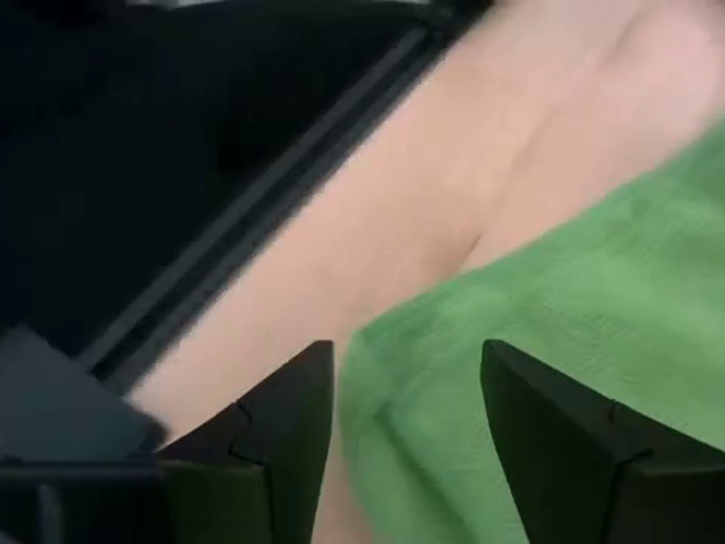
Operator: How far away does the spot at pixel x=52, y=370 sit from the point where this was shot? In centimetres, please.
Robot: Roughly 14.1 cm
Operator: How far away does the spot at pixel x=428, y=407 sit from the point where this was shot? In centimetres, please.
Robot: Roughly 13.5 cm
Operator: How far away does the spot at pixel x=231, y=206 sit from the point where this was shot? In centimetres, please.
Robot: Roughly 17.4 cm
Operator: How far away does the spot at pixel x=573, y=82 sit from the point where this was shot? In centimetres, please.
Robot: Roughly 20.3 cm
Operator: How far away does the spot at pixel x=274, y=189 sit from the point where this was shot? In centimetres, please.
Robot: Roughly 17.7 cm
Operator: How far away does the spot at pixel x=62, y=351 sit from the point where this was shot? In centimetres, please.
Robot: Roughly 14.8 cm
